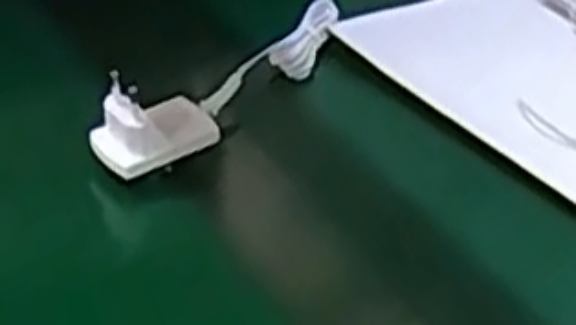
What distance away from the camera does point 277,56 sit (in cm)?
72.3

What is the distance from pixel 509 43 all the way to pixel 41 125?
0.34 m

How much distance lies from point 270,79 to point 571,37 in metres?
0.20

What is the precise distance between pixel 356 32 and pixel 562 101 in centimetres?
13.7

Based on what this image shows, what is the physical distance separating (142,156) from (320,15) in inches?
7.81

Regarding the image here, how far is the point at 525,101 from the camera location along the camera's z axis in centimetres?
69.4

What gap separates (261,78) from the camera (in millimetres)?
725

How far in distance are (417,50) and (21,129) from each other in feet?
0.97

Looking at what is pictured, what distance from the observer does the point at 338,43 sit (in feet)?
2.45

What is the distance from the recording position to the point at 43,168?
865 mm

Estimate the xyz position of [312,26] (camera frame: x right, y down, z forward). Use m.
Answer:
(0.015, -0.085, 0.740)

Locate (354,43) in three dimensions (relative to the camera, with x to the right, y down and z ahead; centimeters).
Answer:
(4.2, -7.5, 74.5)

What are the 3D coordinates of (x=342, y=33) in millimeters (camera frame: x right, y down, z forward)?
(34, -81, 749)

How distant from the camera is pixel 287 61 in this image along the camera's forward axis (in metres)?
0.72

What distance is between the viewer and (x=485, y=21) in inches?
30.52

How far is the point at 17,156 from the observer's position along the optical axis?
860 millimetres

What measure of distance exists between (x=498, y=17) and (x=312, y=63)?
137 millimetres

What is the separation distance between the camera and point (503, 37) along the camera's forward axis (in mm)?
756
